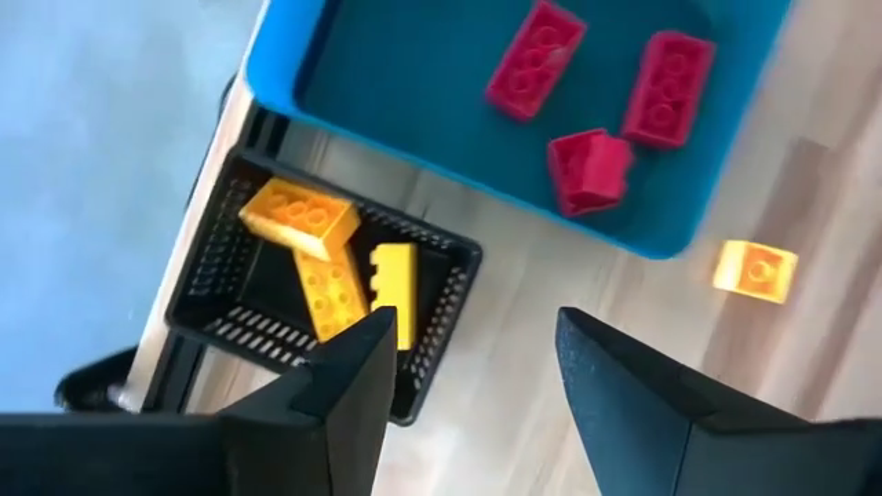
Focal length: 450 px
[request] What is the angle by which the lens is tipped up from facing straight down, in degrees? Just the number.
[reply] 2
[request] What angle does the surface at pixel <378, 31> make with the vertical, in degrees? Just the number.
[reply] 88
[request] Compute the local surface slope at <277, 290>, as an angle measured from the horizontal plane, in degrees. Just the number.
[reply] 2
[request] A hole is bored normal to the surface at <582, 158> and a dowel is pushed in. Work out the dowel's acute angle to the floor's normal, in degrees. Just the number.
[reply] 80
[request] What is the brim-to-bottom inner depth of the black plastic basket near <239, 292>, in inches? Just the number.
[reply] 2.0
